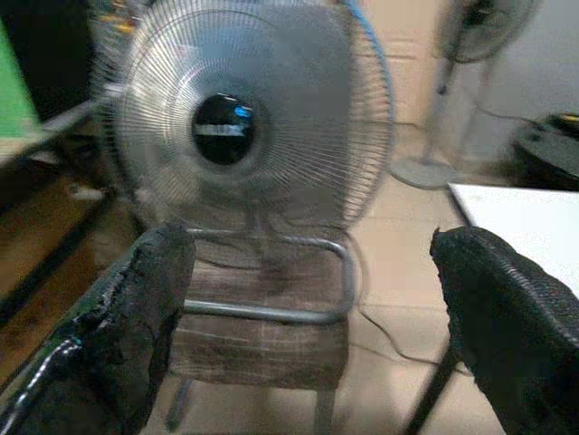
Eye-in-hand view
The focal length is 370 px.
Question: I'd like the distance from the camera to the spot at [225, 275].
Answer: 67 cm

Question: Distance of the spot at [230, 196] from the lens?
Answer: 53 cm

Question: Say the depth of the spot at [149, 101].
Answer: 49 cm

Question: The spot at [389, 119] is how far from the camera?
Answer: 48 cm

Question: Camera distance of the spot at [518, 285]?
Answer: 7 cm

